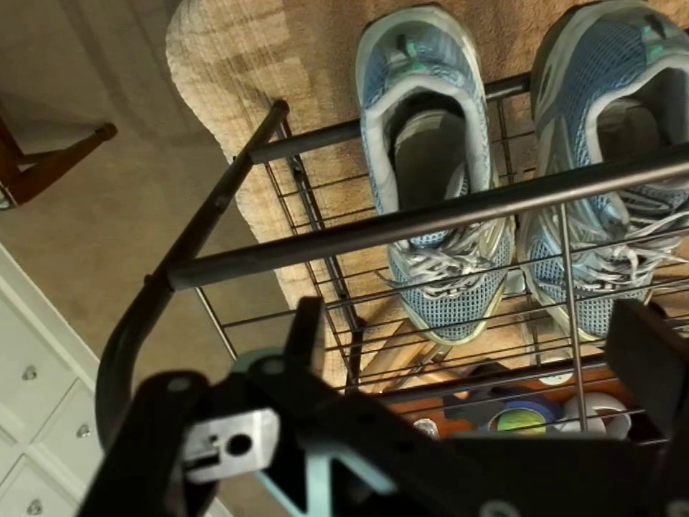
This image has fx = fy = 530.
Where along the depth axis is the spot at (675, 302), counting from the camera?
A. 59 cm B. 27 cm
A
For the spot at (232, 26) and the spot at (630, 166), which is farther from the camera?
A. the spot at (630, 166) B. the spot at (232, 26)
B
nearer the camera? the spot at (627, 212) or the spot at (34, 306)
A. the spot at (34, 306) B. the spot at (627, 212)
B
